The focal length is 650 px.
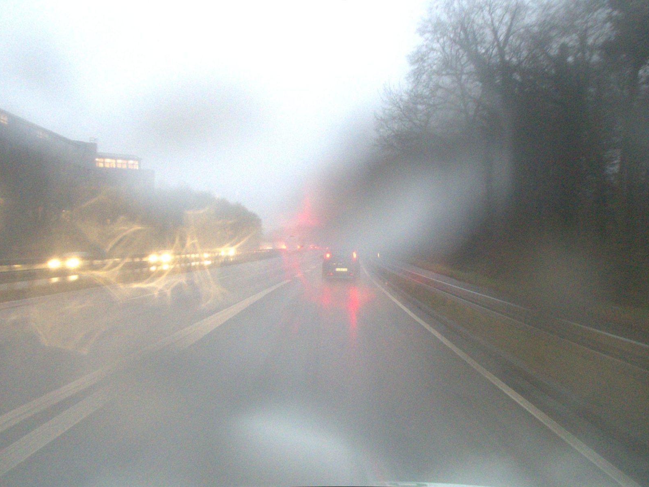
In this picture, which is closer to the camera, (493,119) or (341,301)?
(341,301)

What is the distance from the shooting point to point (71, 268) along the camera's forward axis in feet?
169

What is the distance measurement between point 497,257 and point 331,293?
10.6m

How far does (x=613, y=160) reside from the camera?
65.4ft

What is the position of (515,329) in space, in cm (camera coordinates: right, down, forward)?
(325, 140, 1108)

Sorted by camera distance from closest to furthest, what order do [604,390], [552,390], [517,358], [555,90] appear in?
[604,390]
[552,390]
[517,358]
[555,90]

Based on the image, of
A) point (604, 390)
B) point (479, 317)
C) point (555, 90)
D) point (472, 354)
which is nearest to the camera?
point (604, 390)

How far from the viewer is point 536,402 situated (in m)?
6.57

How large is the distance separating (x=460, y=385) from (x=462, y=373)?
2.90ft

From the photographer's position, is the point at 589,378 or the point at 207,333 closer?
the point at 589,378

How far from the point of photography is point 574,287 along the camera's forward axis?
22.6 metres

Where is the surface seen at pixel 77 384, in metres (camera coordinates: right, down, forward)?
(-2.66, 1.45, 7.14)

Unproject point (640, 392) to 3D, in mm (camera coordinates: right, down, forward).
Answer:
(3078, 1380, 6306)

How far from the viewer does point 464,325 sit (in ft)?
40.2

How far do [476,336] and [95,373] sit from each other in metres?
6.17

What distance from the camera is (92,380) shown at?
727 centimetres

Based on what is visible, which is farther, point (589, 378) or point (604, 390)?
point (589, 378)

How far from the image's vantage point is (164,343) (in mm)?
10245

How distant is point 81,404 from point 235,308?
925cm

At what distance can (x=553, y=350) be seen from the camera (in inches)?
347

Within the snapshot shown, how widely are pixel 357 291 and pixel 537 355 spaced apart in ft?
60.5

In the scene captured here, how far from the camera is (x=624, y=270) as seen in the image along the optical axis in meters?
17.6

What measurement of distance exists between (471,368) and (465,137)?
3914 centimetres
